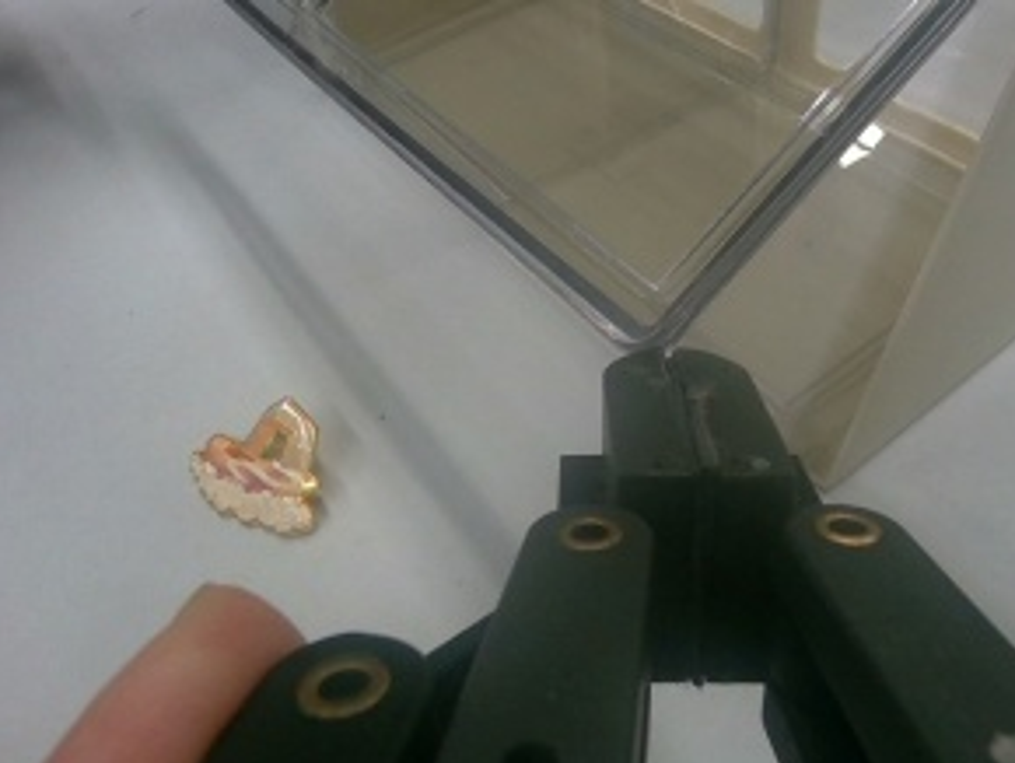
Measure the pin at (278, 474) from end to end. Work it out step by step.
Actual span ≈ 2.8 cm
Edges: (215, 510), (316, 453)
Span in pixels = √((316 − 215)² + (510 − 453)²) = 116 px
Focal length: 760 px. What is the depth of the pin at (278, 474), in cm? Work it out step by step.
Depth = focal length × actual span / span in pixels = 760 × 2.8 / 116 = 18.3 cm
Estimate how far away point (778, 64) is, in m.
0.272
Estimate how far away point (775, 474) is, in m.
0.081
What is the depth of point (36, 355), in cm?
22.2
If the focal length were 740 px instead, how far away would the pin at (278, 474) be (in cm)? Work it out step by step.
Depth = focal length × actual span / span in pixels = 740 × 2.8 / 116 = 17.9 cm
